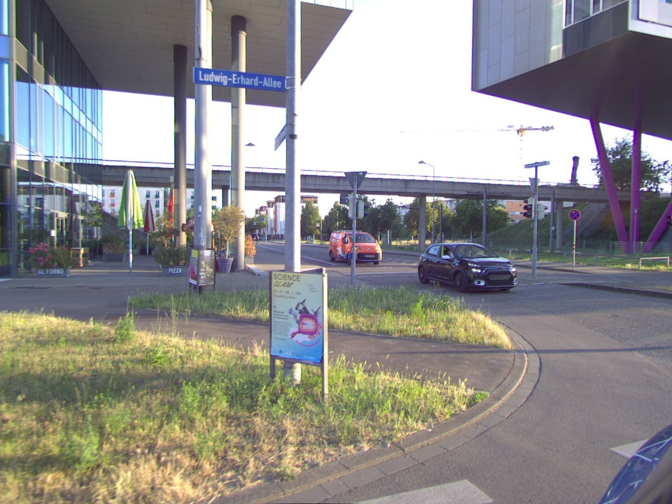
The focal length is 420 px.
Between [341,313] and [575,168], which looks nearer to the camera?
[341,313]

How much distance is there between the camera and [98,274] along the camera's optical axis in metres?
15.8

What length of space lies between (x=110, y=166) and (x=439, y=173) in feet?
102

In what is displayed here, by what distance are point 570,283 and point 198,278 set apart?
12.0 metres

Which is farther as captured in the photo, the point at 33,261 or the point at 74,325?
the point at 33,261

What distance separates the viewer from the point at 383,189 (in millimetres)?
41659

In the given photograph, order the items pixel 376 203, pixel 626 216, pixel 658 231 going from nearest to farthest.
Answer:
pixel 658 231 → pixel 626 216 → pixel 376 203

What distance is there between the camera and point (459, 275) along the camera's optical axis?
13.0 metres

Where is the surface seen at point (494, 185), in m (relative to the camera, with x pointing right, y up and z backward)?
(16.90, 6.88, -45.62)

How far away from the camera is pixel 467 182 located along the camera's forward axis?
1756 inches

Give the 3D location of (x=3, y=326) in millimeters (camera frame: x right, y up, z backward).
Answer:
(-5154, -1104, -6188)

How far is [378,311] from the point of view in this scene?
28.9 ft

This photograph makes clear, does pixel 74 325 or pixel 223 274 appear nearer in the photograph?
pixel 74 325

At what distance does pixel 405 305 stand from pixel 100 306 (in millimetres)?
6724

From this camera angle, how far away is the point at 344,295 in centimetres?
1094

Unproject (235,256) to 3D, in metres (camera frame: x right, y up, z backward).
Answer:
(-4.35, -0.19, -17.82)

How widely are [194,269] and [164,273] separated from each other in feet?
19.0

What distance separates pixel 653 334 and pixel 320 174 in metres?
33.9

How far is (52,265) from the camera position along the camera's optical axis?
13991 millimetres

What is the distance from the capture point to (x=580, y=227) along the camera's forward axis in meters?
58.2

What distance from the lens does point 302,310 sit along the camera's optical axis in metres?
8.35

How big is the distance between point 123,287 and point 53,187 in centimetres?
895

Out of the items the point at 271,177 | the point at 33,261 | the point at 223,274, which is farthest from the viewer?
the point at 271,177
